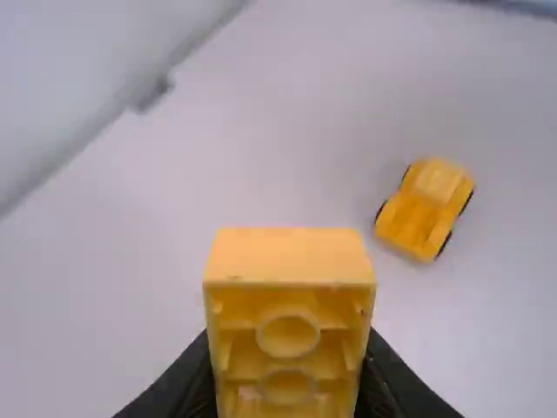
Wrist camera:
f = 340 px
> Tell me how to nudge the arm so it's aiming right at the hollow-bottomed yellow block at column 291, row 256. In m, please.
Right by 0.001 m, up by 0.032 m
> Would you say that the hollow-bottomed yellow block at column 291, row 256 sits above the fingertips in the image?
Yes
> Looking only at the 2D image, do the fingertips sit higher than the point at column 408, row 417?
Yes
